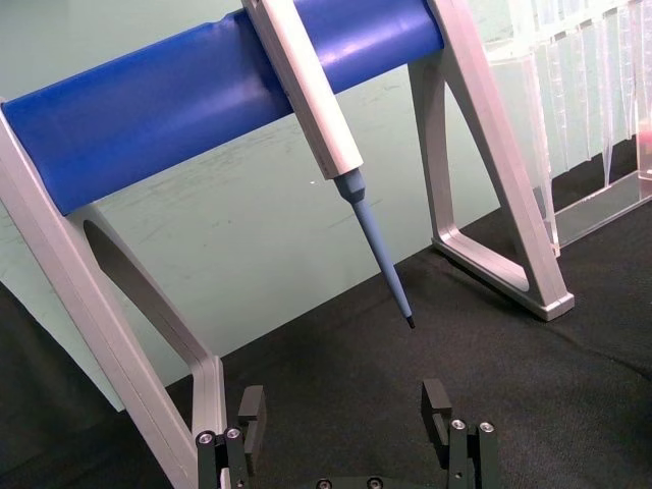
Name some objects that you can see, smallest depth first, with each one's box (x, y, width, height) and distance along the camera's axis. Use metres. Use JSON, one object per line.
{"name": "white and blue pipette", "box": [242, 0, 173, 328], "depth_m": 0.219}
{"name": "blue and silver stand", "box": [0, 0, 574, 489], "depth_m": 0.235}
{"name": "clear plastic tube", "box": [617, 3, 19, 136], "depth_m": 0.353}
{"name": "clear plastic tube", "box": [595, 15, 18, 172], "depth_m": 0.375}

